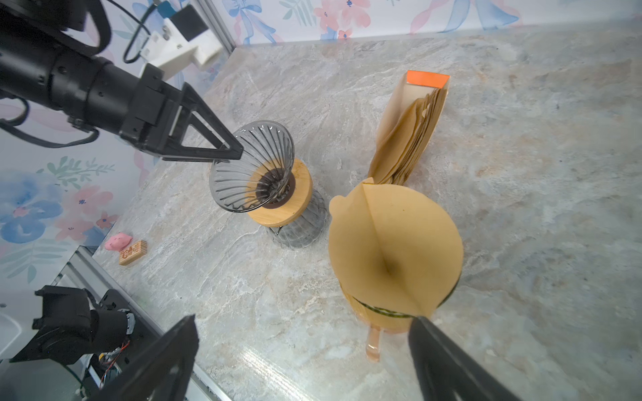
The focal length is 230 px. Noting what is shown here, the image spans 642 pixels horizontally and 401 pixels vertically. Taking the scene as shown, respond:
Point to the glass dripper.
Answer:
[249,166]

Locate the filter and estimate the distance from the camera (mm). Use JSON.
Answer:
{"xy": [396, 242], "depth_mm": 211}

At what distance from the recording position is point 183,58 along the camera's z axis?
23.1cm

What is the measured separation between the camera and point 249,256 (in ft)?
1.335

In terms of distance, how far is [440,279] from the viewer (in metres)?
0.154

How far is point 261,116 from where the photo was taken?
56.1 centimetres

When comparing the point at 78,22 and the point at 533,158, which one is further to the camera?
the point at 533,158

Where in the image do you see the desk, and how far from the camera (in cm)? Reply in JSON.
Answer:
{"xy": [539, 208], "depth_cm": 29.2}

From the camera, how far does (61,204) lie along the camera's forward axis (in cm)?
53.9

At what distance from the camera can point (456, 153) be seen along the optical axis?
0.358m

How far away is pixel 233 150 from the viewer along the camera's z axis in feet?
0.828

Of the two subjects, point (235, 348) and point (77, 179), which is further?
point (77, 179)

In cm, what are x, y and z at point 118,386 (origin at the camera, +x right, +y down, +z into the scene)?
(-5.0, 4.7, 6.1)

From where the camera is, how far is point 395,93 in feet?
1.023

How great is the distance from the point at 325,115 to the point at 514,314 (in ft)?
1.391

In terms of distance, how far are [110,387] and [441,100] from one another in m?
0.363

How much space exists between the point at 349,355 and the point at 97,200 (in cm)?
70.5

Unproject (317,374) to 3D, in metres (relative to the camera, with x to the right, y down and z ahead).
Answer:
(0.018, 0.216, 0.298)

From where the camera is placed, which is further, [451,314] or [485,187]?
[485,187]

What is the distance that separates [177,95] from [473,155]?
40.4 centimetres
